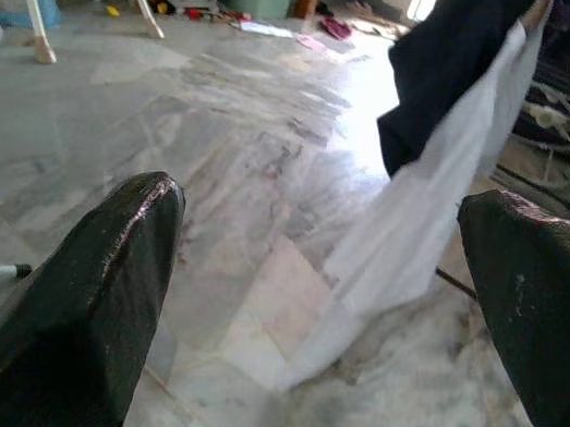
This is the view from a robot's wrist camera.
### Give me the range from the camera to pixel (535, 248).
Roughly 2.8 inches from the viewpoint.

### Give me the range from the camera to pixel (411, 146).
Roughly 19.2 inches from the viewpoint.

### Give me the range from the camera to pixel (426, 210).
Roughly 20.4 inches from the viewpoint.

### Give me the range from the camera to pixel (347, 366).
Roughly 37.9 inches from the viewpoint.

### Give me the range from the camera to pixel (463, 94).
Roughly 18.3 inches from the viewpoint.

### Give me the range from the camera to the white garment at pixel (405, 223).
Roughly 21.0 inches from the viewpoint.

